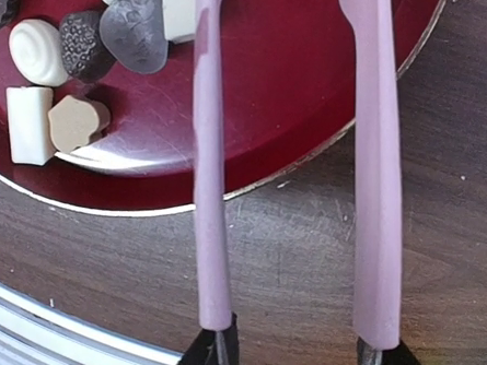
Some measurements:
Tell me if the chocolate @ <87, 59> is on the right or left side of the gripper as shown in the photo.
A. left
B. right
A.
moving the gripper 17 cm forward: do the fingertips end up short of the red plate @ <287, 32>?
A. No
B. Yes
A.
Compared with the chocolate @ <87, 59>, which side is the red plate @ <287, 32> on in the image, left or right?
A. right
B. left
A.
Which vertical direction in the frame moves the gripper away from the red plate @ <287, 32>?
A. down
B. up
A.
